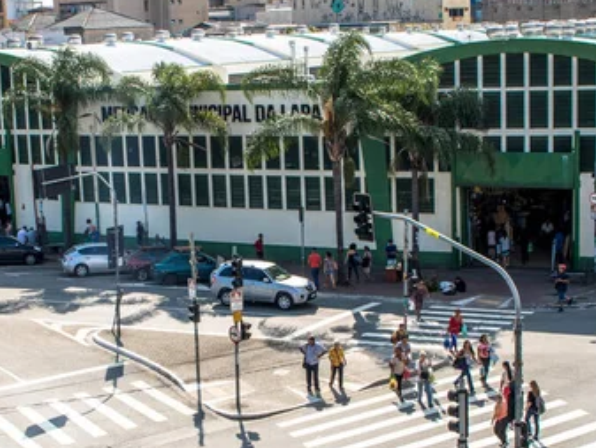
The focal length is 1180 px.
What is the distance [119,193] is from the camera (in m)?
54.9

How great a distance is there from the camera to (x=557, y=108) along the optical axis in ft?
148

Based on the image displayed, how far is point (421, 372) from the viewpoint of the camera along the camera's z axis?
3090 cm

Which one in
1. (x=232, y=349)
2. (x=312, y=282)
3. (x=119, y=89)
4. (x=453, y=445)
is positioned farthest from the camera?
(x=119, y=89)

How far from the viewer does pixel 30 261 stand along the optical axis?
5310 cm

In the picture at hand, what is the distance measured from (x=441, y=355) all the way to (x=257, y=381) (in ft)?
19.2

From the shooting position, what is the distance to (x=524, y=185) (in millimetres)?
46025

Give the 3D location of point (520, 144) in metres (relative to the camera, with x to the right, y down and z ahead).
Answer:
(8.52, -3.04, 46.13)

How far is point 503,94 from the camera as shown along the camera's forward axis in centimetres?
4601

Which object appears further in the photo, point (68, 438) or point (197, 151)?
point (197, 151)

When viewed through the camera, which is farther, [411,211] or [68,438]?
[411,211]

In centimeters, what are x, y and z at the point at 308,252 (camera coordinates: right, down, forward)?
(45, 121, 5044)

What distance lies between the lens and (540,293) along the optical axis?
42991 millimetres

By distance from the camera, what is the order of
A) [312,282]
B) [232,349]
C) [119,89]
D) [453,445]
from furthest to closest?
1. [119,89]
2. [312,282]
3. [232,349]
4. [453,445]

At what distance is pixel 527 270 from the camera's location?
155ft

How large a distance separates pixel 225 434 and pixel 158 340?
31.0 feet

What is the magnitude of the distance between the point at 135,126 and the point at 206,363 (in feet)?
63.5

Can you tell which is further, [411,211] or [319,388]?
[411,211]

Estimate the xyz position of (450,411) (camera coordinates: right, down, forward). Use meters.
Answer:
(2.64, 3.26, 20.69)

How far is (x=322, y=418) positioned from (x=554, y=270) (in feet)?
60.8

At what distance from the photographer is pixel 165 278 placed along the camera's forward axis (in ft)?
155

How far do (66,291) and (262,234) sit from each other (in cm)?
937

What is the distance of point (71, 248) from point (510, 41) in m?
20.9
